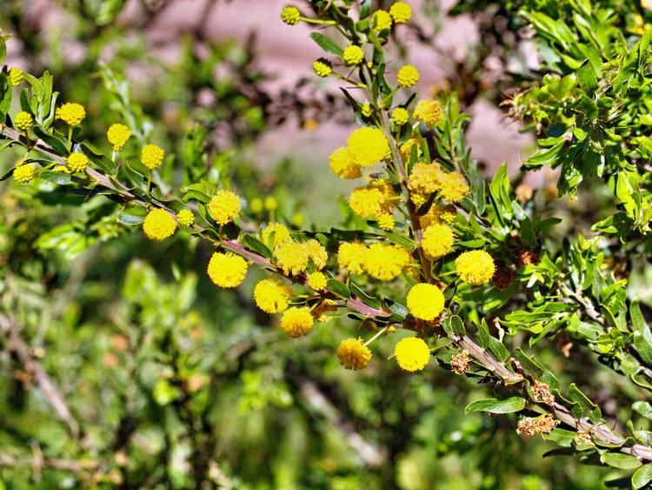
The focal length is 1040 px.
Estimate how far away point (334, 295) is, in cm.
24.2
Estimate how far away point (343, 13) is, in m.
0.250
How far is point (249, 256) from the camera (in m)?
0.241
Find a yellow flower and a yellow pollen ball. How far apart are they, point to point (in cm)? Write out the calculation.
Yellow flower: at (385, 261), depth ≈ 23.8 cm
Yellow pollen ball: at (368, 146), depth ≈ 23.3 cm
Gap in the image plane ≈ 2.6 cm
Depth gap = 23.8 − 23.3 = 0.5 cm
Distance = √(gap in the image plane² + depth gap²) = √(2.6² + 0.5²) = 2.6 cm
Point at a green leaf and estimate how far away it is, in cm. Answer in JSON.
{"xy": [497, 406], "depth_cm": 24.0}
